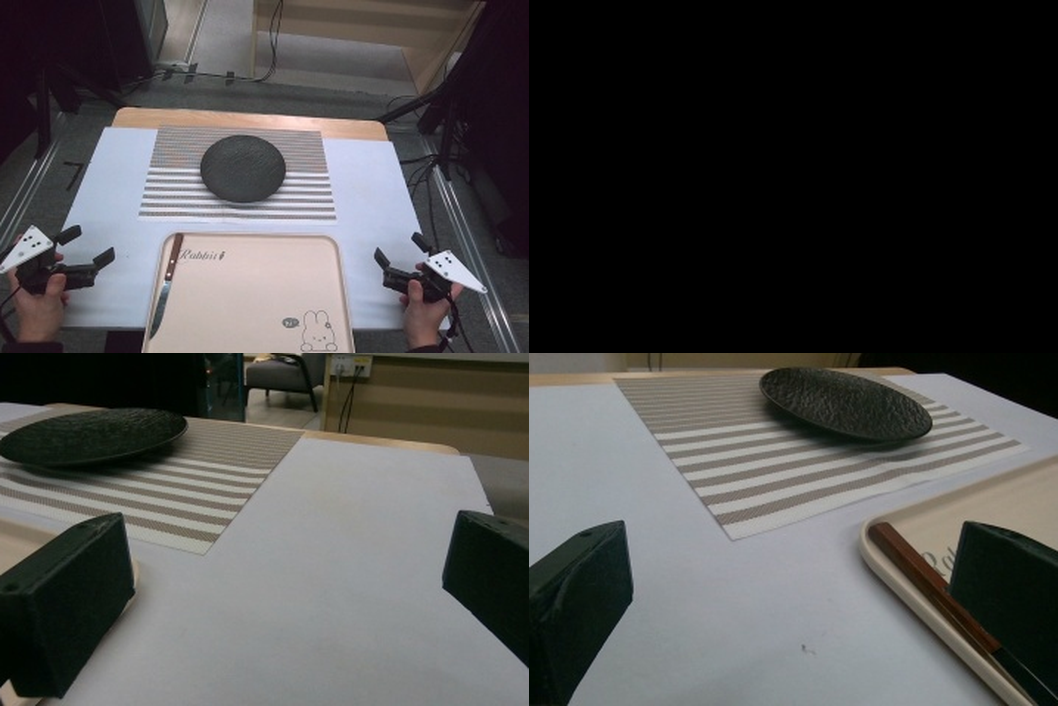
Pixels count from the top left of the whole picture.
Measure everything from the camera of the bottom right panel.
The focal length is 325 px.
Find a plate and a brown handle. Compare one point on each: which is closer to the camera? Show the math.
Plate: pixel (846, 402), depth: about 41.6 cm
Brown handle: pixel (918, 570), depth: about 19.8 cm
Depths: 19.8 < 41.6
Closer to the camera: brown handle
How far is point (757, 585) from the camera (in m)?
0.190
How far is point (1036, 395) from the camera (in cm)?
91.0
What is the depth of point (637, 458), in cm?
26.6
